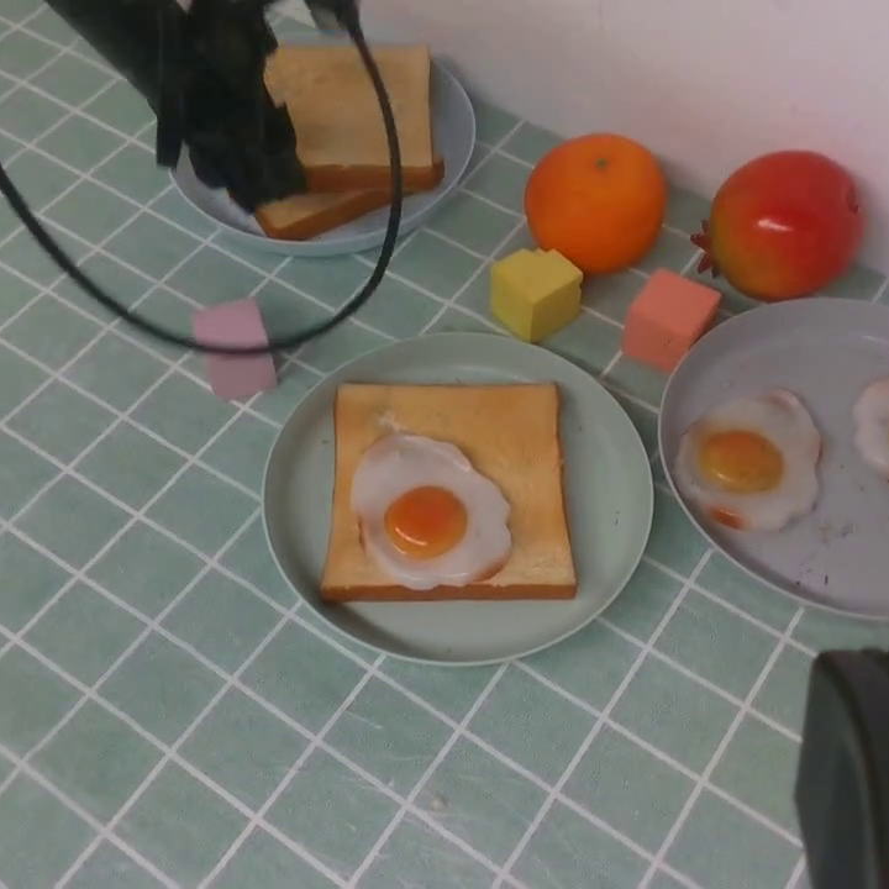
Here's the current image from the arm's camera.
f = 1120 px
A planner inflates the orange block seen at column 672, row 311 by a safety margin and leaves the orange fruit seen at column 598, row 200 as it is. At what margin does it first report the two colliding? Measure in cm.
2
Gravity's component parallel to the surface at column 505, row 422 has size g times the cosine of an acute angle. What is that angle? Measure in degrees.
89
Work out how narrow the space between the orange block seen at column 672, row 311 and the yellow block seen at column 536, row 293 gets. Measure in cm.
3
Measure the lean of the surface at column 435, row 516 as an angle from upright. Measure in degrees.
84
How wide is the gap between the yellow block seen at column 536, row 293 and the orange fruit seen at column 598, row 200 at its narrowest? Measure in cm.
1
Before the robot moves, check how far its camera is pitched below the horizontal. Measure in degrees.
55
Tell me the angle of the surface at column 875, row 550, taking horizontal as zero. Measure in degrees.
0
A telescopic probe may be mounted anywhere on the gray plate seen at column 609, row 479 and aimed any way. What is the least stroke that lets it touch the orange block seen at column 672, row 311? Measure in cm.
4
